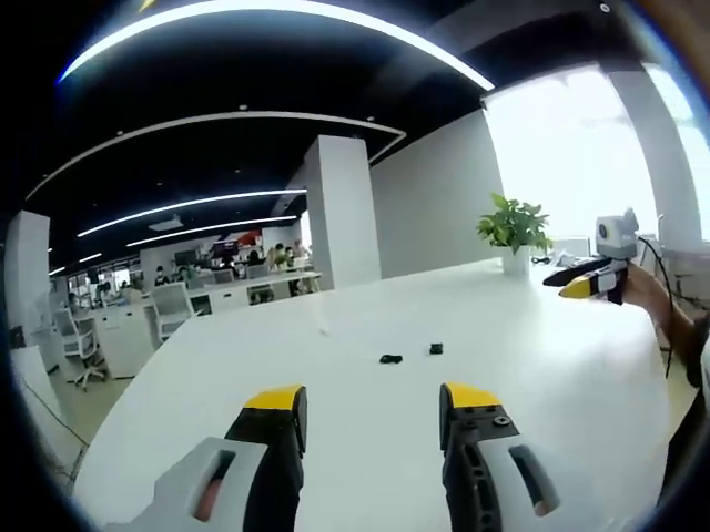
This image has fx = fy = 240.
Comparing pixel 256,378 and pixel 304,248, the more distant object is pixel 304,248.
Between pixel 475,328 and pixel 505,126, the one lying at greater depth is pixel 505,126.
The vector from pixel 282,114 to pixel 447,99 has a length of 6.5ft.
Pixel 312,217 is more remote from the camera than pixel 282,114 by 3.5ft.
The estimated depth of pixel 447,99 from the camera is 6.9ft.
The segment joining pixel 304,248 and pixel 505,126 has a length of 14.6ft.
